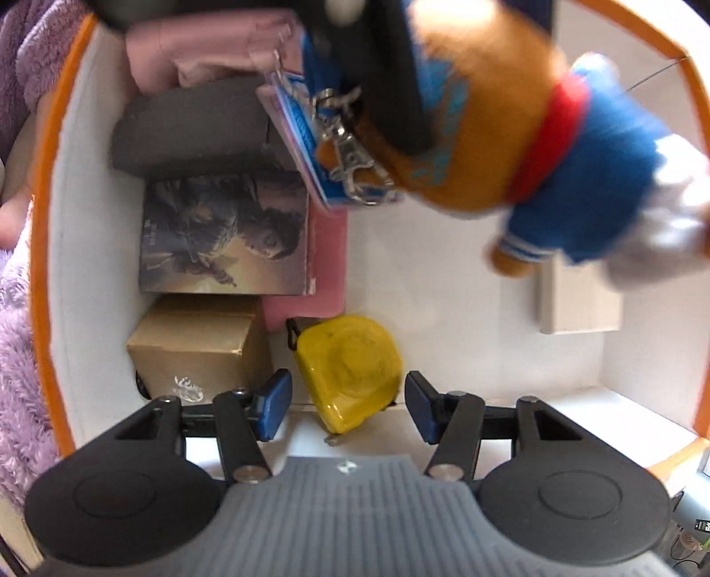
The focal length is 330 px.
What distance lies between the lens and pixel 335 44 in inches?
2.88

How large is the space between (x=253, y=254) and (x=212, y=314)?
0.137ft

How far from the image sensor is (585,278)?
0.589 feet

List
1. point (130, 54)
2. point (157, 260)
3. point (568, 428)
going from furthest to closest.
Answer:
point (157, 260)
point (130, 54)
point (568, 428)

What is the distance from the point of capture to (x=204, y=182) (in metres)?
0.169

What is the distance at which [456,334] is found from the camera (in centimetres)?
20.2

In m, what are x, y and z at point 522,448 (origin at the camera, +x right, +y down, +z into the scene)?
(0.039, 0.034, 0.062)

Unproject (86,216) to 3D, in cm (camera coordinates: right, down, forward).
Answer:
(-13.2, -4.1, 12.3)

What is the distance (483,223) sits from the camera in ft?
0.633

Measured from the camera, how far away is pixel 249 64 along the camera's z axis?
125 mm

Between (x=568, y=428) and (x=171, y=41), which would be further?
(x=171, y=41)

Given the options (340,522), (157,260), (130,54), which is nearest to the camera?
(340,522)

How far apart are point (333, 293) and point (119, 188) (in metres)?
0.139

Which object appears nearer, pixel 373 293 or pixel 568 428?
pixel 568 428

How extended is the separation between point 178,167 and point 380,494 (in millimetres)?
172

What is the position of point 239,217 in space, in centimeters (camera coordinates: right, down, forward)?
(-6.0, -4.5, 17.1)

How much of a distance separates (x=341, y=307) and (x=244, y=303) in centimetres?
5.5

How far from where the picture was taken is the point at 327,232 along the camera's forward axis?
0.180 meters

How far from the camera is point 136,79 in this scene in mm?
122

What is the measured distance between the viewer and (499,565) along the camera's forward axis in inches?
1.27

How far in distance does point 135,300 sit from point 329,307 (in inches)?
4.68

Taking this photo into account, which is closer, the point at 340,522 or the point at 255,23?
the point at 340,522

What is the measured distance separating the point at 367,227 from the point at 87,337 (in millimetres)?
169
